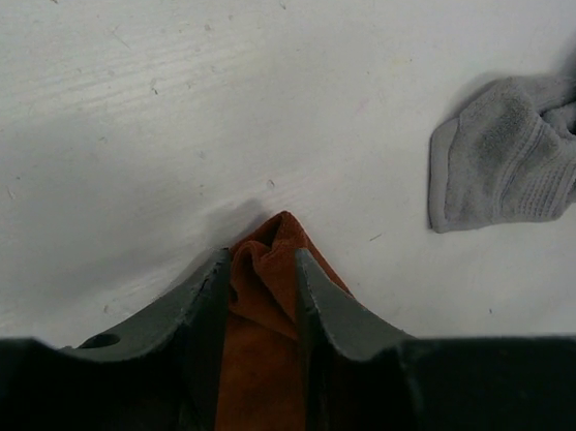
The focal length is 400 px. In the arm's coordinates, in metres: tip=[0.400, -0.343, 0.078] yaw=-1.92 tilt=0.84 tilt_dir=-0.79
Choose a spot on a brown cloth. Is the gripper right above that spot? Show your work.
Brown cloth: pixel (261, 395)
Where the gripper would land: (212, 221)
Gap right in the picture ≈ 0.022 m
Gap up in the picture ≈ -0.095 m
Picture right, in the arm's axes = (cos(yaw), sin(yaw)) = (cos(-1.92), sin(-1.92)) = (-0.342, -0.940)
Picture up, in the arm's axes = (-sin(yaw), cos(yaw)) = (0.940, -0.342)
Move = gap right × picture right + gap up × picture up = 0.022 × (-0.342, -0.940) + (-0.095) × (0.940, -0.342) = (-0.097, 0.012) m
Target = tip + move = (0.400, -0.343) + (-0.097, 0.012) = (0.303, -0.331) m
Distance to move = √((-0.097)² + 0.012²) = 0.098 m
Lined up (within 0.02 m)? 0.098 ≥ 0.02, so no
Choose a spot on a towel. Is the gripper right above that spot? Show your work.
Towel: pixel (522, 154)
Where the gripper would land: (212, 221)
Gap right in the picture ≈ 0.208 m
Gap up in the picture ≈ 0.033 m
Picture right, in the arm's axes = (cos(yaw), sin(yaw)) = (cos(-1.92), sin(-1.92)) = (-0.342, -0.940)
Picture up, in the arm's axes = (-sin(yaw), cos(yaw)) = (0.940, -0.342)
Move = gap right × picture right + gap up × picture up = 0.208 × (-0.342, -0.940) + 0.033 × (0.940, -0.342) = (-0.040, -0.207) m
Target = tip + move = (0.400, -0.343) + (-0.040, -0.207) = (0.360, -0.550) m
Distance to move = √((-0.040)² + (-0.207)²) = 0.211 m
Lined up (within 0.02 m)? 0.211 ≥ 0.02, so no
